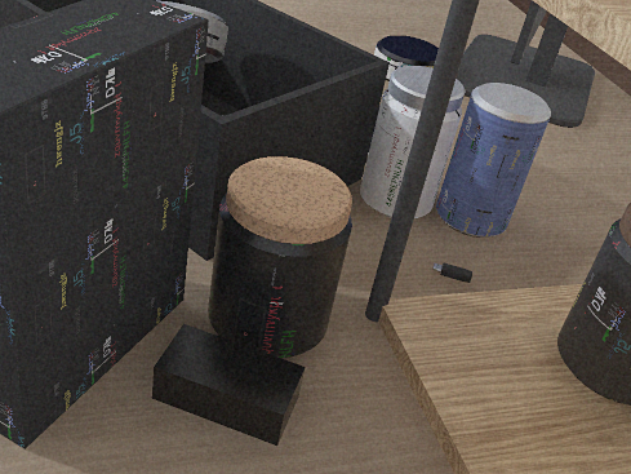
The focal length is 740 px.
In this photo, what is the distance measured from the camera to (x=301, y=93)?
555mm

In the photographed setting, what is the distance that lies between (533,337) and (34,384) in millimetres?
339

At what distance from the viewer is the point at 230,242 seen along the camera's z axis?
45.2cm

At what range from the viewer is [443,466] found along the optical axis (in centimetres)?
45.3

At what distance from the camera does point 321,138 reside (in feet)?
1.996

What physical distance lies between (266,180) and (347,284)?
14.3cm

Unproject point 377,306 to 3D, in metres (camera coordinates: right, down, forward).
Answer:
(0.044, 0.050, 0.536)

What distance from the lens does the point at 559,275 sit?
0.631 m

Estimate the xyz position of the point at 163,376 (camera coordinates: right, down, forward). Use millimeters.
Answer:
(-91, 83, 440)

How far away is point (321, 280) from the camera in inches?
18.23

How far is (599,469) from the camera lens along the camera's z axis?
45.2cm

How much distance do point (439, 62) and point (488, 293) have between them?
21.1 centimetres

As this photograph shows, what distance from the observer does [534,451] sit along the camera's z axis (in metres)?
0.454

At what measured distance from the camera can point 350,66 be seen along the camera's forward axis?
0.651 meters

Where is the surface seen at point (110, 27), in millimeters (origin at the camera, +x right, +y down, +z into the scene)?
(-106, -107, 373)
